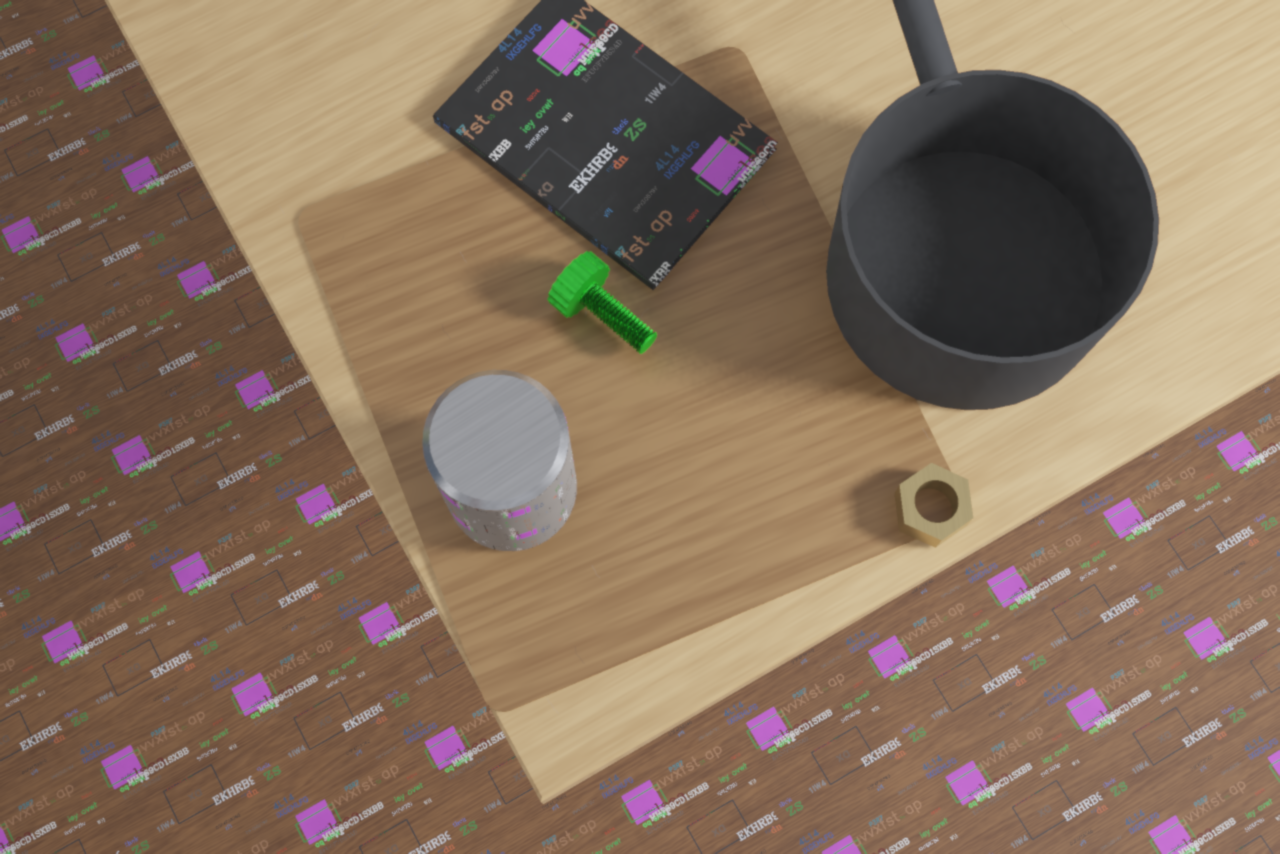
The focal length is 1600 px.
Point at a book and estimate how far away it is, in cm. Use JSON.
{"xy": [606, 135], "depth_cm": 96.1}
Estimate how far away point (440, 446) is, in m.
0.803
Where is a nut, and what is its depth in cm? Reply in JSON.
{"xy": [943, 484], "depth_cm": 89.5}
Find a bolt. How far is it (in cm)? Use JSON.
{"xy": [591, 295], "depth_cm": 91.6}
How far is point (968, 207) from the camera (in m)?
0.953
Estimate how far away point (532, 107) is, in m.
0.966
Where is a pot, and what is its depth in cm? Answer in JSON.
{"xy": [986, 230], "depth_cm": 94.9}
